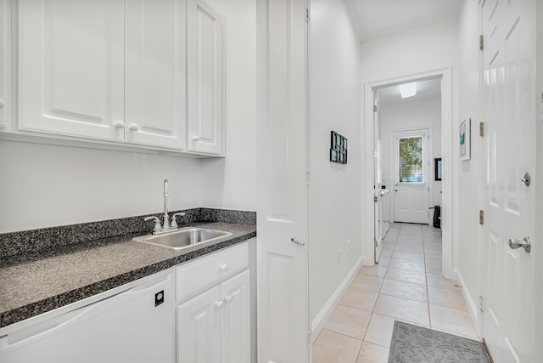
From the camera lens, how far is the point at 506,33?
1.33 meters

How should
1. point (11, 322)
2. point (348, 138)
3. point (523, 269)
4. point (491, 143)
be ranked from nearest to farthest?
point (11, 322)
point (523, 269)
point (491, 143)
point (348, 138)

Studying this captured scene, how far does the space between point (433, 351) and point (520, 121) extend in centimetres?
158

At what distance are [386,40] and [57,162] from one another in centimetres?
376

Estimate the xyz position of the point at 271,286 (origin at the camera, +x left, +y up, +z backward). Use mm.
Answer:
(3, -642, -1517)

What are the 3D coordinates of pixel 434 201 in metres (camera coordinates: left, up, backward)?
(-4.07, -0.49, -6.14)

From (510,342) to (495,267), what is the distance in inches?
16.7

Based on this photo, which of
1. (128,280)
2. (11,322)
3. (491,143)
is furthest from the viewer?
(491,143)

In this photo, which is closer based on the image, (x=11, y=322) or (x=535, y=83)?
(x=11, y=322)

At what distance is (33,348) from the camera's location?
70cm

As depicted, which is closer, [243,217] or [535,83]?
[535,83]

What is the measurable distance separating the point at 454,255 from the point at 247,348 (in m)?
2.73

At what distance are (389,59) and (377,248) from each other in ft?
8.49

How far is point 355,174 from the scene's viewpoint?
3.20m

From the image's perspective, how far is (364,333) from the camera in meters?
1.94

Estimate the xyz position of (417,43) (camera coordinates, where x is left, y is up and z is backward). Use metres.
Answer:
(-1.84, 1.74, -3.12)

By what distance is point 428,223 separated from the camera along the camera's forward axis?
622cm

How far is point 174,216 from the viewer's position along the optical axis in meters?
1.75

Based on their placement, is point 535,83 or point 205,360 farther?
point 205,360

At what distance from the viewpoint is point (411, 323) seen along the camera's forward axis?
6.75 ft

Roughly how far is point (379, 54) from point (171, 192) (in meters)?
3.19

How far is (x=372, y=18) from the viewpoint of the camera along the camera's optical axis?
3037mm

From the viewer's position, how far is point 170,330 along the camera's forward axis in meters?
1.08
